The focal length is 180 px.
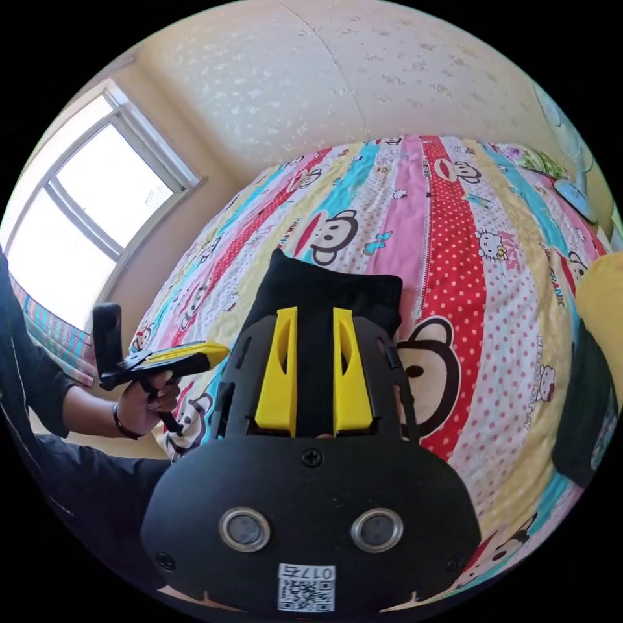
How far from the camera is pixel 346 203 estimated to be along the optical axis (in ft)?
1.462

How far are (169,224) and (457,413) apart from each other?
5.778ft

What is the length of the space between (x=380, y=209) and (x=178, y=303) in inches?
30.56

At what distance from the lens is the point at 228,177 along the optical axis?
49.88 inches

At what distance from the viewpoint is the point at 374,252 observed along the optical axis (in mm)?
328

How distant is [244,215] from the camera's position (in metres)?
0.763

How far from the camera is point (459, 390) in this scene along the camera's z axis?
16.6cm

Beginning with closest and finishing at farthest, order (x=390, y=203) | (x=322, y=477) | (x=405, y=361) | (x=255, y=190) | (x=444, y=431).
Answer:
(x=322, y=477)
(x=444, y=431)
(x=405, y=361)
(x=390, y=203)
(x=255, y=190)

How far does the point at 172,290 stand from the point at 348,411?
969 millimetres

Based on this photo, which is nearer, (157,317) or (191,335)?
(191,335)

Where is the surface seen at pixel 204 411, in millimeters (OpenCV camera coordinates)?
(-219, 190, 296)

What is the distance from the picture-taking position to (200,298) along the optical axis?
0.522 m

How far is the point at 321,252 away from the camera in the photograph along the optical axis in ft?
1.243

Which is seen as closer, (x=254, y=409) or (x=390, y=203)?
(x=254, y=409)

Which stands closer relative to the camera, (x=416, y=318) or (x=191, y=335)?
(x=416, y=318)

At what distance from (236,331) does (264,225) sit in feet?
1.324

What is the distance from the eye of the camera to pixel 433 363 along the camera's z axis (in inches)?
7.77

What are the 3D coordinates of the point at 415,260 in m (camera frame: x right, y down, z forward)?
(0.179, -0.099, 0.278)

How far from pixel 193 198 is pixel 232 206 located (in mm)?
599

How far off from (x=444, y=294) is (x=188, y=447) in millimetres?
543

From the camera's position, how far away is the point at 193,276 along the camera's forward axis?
0.665 m

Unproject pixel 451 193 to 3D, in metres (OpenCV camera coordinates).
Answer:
(0.362, -0.323, 0.320)

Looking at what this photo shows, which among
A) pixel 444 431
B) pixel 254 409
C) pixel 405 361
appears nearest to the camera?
pixel 254 409
